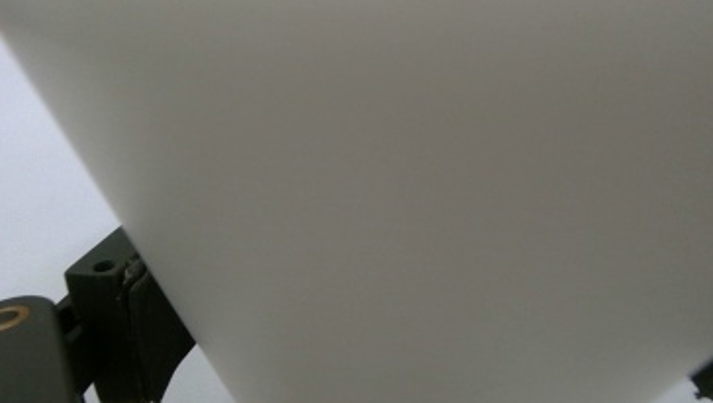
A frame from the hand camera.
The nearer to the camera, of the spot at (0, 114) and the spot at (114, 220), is the spot at (114, 220).
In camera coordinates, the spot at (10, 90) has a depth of 238 mm.
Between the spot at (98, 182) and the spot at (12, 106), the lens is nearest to the spot at (98, 182).
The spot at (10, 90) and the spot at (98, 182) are 109 mm apart.
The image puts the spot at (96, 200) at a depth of 181 mm.
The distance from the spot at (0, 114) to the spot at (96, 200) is 100 mm.
